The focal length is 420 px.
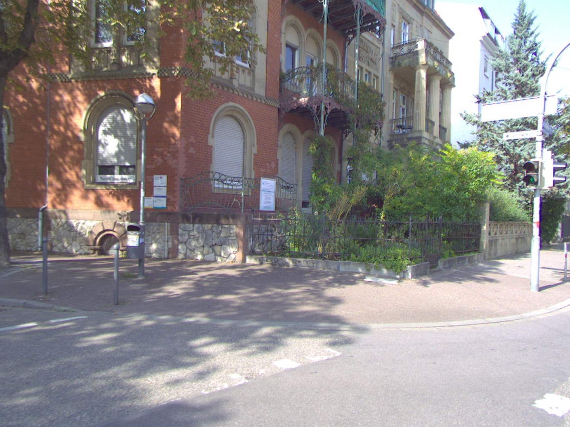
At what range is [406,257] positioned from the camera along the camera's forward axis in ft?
33.5

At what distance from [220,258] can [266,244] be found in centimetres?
134

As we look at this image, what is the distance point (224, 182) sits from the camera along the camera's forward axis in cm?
1338

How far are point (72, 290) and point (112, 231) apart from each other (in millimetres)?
5064

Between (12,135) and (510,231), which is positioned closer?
(12,135)

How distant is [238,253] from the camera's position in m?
11.1

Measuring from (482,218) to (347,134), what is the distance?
6.50 meters

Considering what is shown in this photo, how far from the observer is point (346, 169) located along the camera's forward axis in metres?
19.2

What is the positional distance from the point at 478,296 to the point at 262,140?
8.56 m

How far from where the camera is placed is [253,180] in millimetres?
11533

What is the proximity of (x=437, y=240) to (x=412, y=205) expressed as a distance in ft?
8.65

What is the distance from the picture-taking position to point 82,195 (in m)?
12.1

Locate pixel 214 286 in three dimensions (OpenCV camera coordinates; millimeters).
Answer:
(-1362, 1361, 7946)

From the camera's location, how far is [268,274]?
952cm

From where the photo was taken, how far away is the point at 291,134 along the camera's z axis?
1635 cm

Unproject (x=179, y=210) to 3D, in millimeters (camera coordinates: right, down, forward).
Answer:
(-3004, -65, 11645)

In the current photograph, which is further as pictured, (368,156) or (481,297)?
(368,156)

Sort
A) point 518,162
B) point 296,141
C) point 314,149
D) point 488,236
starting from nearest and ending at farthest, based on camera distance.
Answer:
1. point 314,149
2. point 488,236
3. point 296,141
4. point 518,162

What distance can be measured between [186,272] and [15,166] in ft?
24.6

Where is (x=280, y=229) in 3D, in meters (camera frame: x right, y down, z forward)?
(-0.15, 0.45, 12.28)

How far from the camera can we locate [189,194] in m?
11.8

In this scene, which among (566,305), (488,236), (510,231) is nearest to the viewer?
(566,305)

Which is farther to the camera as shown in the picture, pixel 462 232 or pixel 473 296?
pixel 462 232
